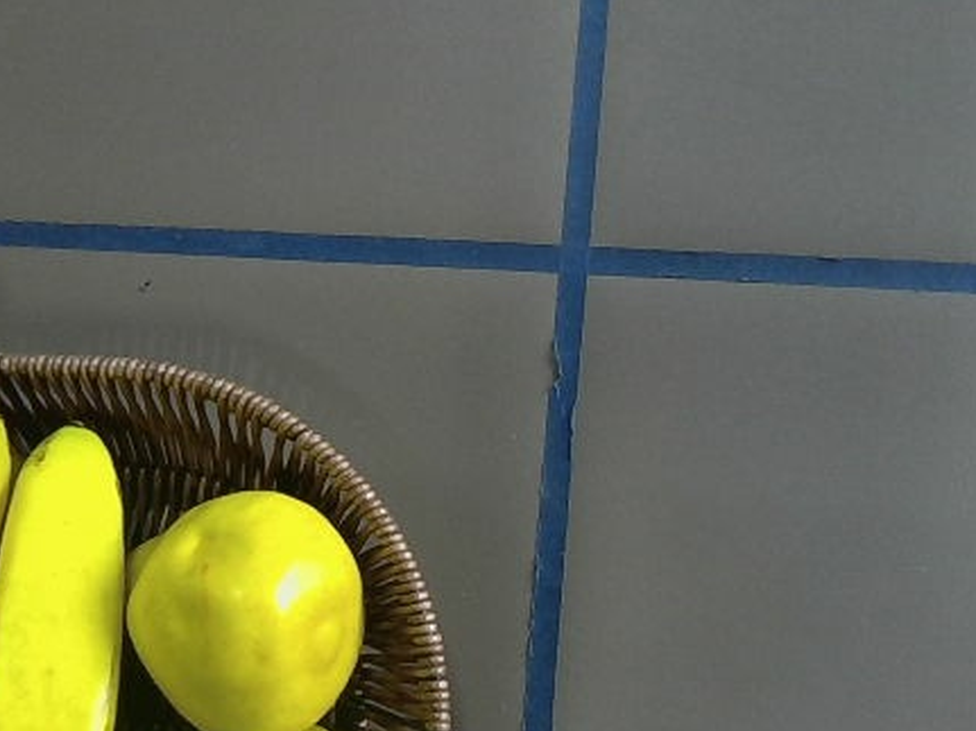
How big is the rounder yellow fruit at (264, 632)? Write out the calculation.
True size ≈ 7.3 cm
Edge pixels: (181, 516), (322, 713)
Apparent size = √((322 - 181)² + (713 - 516)²) = 242 px
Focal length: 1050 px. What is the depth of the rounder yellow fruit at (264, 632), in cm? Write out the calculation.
Distance = focal length × true size / apparent size = 1050 × 7.3 / 242 = 31.7 cm
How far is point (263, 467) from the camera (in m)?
0.356
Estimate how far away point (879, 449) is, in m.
0.355
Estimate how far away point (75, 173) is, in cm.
39.6
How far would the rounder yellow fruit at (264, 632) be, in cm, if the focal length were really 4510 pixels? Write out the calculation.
Distance = focal length × true size / apparent size = 4510 × 7.3 / 242 = 136.0 cm
